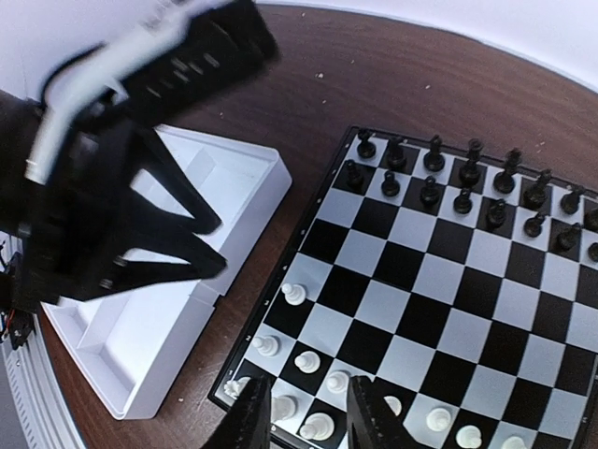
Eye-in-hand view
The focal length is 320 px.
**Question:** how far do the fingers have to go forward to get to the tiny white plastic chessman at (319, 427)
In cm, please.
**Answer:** 4.8 cm along the approach axis.

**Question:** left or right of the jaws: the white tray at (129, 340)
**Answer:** I'd say left.

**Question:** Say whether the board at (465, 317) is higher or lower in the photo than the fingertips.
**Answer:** In the photo, the board at (465, 317) appears higher than the fingertips.

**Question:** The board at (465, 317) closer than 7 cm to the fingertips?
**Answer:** Nope

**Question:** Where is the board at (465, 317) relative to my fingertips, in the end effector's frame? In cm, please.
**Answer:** Move the gripper 11.0 cm right, 5.1 cm down and 8.9 cm forward.

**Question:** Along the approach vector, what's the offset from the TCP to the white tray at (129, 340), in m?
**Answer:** Around 0.142 m forward.

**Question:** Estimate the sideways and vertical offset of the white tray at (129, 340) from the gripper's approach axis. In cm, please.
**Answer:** Go 18.2 cm left and 13.6 cm down.

